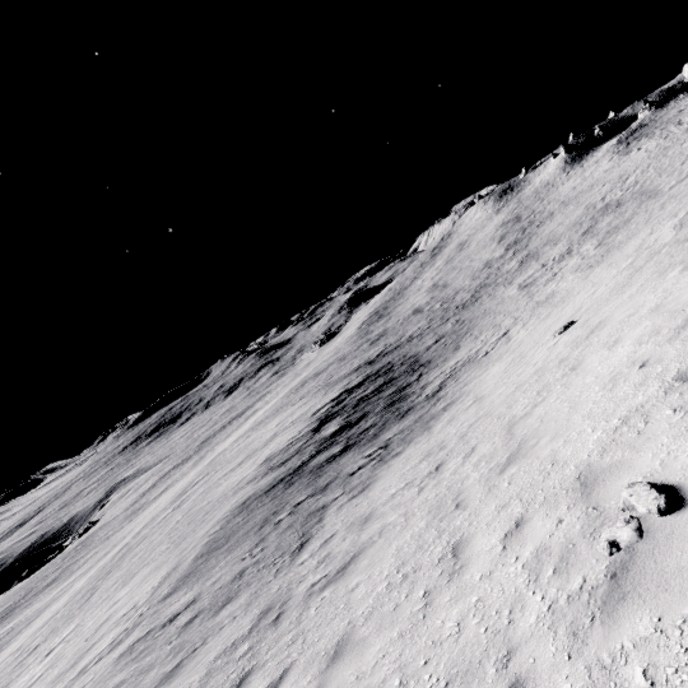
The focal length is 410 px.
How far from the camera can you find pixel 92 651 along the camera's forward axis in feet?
47.6

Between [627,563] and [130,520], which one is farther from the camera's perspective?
[130,520]

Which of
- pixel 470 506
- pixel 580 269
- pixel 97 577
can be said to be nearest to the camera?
pixel 470 506

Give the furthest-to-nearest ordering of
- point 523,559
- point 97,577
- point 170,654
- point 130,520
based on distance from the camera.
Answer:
point 130,520, point 97,577, point 170,654, point 523,559

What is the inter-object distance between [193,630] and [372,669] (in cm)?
720

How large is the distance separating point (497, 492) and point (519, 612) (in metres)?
2.85

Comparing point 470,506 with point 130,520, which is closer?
point 470,506

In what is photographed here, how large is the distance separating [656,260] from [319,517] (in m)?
13.7

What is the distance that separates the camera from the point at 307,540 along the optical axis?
1125 cm

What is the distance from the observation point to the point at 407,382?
2527 centimetres

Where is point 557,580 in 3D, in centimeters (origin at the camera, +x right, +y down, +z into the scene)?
(222, 243, 429)

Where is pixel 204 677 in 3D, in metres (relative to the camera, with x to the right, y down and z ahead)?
(-2.50, 6.00, 7.88)

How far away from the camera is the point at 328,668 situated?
5.78 m

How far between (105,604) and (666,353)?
24.1 m

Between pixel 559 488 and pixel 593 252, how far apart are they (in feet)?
82.7

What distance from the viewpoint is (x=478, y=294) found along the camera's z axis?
40872 mm

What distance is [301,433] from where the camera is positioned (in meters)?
25.9

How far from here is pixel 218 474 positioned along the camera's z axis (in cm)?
3046

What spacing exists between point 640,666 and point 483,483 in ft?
15.8

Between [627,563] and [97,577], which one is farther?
[97,577]

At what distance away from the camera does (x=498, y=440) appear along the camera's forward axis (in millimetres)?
9189

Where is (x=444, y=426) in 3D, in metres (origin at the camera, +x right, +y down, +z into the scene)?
(3.41, 2.75, 13.85)

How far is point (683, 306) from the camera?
794 cm
